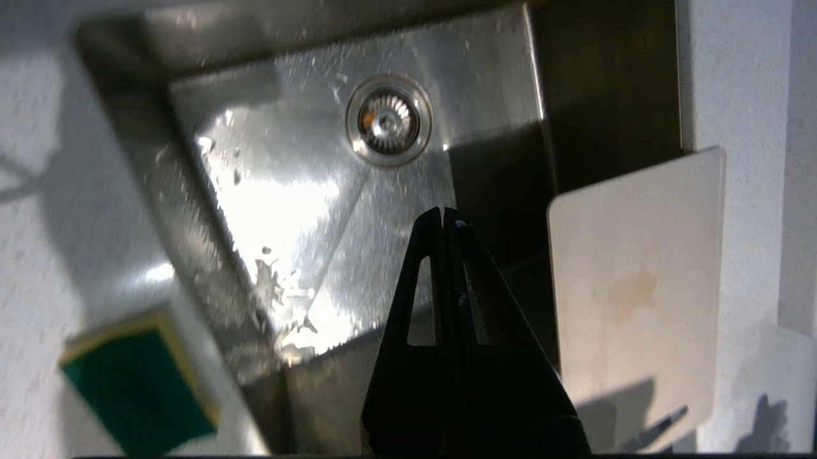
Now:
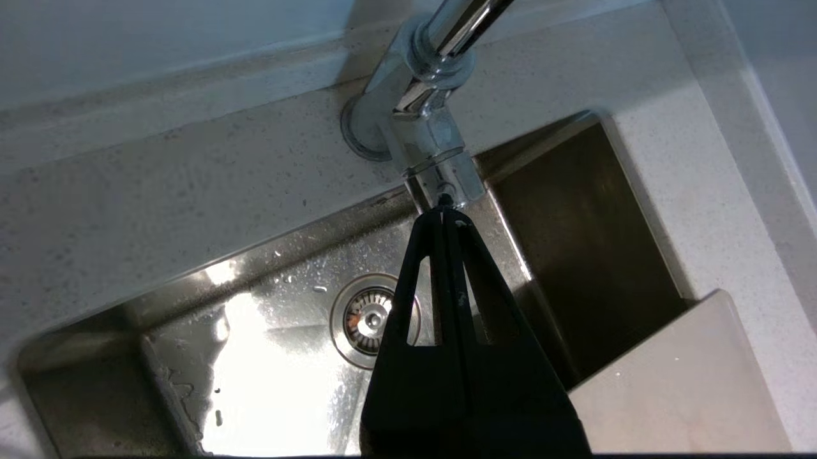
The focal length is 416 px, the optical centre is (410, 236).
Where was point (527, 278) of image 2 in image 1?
[539, 116]
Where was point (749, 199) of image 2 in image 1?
[786, 64]
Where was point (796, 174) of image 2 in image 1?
out of view
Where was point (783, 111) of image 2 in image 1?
out of view
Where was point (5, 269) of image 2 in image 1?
out of view
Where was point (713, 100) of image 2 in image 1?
out of view
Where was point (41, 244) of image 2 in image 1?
out of view
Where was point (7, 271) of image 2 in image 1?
out of view
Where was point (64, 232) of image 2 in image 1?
out of view
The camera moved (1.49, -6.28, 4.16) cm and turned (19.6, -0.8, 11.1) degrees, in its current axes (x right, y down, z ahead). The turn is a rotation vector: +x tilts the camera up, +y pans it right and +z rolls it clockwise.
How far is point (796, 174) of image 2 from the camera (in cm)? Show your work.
In image 1: out of view, so can't triangulate
Depth ≈ 41.7 cm
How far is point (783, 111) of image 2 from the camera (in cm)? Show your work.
In image 1: out of view, so can't triangulate
Depth ≈ 40.5 cm
